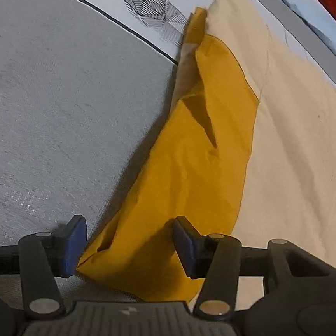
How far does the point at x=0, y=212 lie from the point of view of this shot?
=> 173 mm
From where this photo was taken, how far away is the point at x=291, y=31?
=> 553 mm
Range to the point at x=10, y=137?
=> 190 mm
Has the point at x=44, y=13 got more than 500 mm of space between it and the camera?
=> no
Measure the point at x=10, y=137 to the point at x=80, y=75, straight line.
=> 84 mm
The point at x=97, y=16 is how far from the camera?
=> 266 mm
